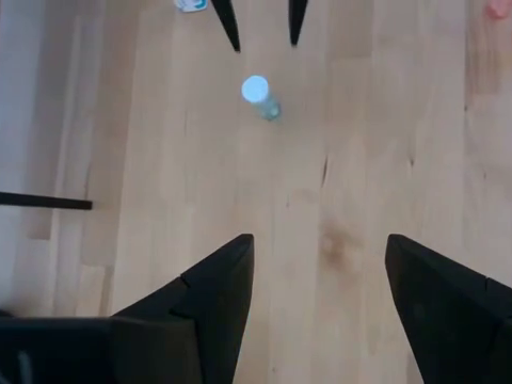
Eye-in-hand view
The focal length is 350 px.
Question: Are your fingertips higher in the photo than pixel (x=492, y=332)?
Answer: yes

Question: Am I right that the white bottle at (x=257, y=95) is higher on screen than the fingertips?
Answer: yes

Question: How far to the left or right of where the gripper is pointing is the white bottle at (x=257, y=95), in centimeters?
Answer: 3.9 cm left

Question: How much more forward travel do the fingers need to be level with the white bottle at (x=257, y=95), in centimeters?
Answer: 23.8 cm

